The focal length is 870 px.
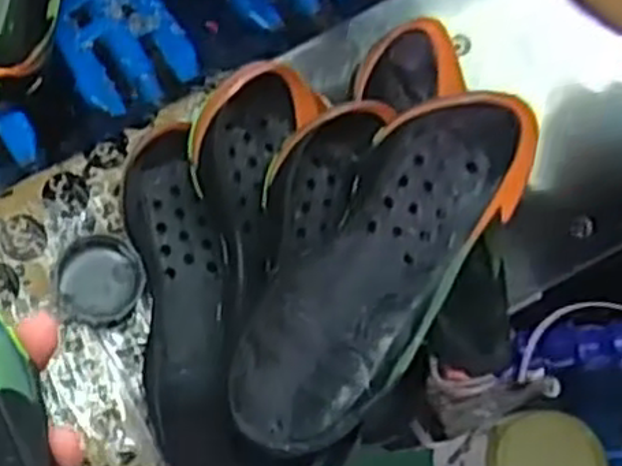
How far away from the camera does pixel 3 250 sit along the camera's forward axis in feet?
1.921

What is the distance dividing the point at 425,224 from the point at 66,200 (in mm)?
243

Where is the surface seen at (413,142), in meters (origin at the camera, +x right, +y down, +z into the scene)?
(0.053, -0.050, 0.551)

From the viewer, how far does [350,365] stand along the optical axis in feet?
1.681

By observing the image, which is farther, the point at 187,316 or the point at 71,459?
the point at 187,316

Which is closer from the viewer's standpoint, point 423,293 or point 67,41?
point 423,293

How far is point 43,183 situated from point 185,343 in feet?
0.509

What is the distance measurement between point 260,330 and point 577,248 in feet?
0.968

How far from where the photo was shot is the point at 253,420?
1.524 ft

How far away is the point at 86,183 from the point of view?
0.616 metres

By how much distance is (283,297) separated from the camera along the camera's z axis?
0.505m

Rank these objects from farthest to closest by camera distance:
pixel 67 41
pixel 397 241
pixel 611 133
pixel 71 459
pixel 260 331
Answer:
1. pixel 611 133
2. pixel 67 41
3. pixel 397 241
4. pixel 260 331
5. pixel 71 459

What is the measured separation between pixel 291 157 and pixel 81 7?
25.2cm

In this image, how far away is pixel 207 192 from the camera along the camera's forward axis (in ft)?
1.852

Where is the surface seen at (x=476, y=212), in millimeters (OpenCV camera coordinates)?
(88, -9, 553)

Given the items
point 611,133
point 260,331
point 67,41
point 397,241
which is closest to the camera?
point 260,331

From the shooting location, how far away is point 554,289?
26.93 inches

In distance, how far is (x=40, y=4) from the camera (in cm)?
60.7

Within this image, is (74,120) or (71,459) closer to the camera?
(71,459)

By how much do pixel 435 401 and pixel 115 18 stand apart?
38.3 cm

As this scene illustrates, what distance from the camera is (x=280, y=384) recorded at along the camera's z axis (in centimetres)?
48.7

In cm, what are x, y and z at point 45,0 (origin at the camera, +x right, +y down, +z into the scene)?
(-18.6, -16.6, 61.2)

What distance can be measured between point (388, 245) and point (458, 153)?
0.068 m
